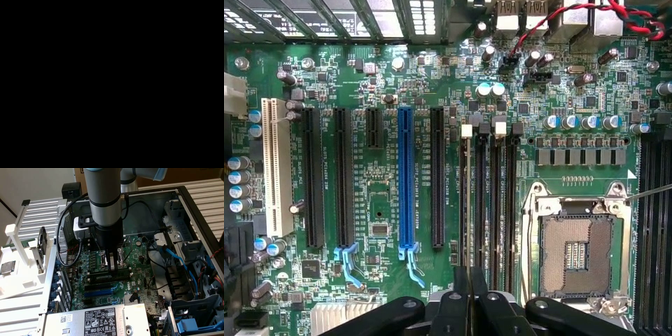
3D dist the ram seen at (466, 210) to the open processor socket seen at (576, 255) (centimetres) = 8.4
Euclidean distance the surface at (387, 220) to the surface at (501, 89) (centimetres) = 11.5
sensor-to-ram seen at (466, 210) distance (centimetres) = 18.6
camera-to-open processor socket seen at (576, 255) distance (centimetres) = 19.1
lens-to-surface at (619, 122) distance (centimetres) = 18.0
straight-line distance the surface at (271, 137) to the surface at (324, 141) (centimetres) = 3.0
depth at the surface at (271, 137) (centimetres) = 16.9
